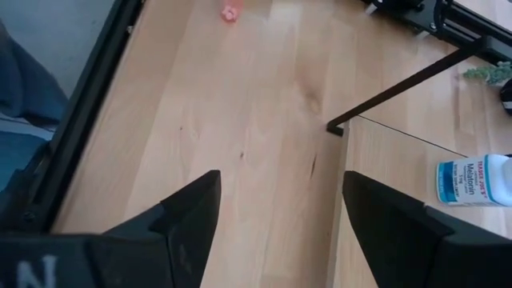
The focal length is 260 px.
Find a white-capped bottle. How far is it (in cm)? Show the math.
Position in the image: (474, 179)
Opposite edges: (474, 158), (474, 205)
Size in the image = 205 - 158 = 47 px
Actual size ≈ 4.9 cm
Depth = focal length × actual size / size in the image = 260 × 4.9 / 47 = 27.1 cm
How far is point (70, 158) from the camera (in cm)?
23.1
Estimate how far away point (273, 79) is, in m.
0.322
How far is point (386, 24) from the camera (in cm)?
41.9
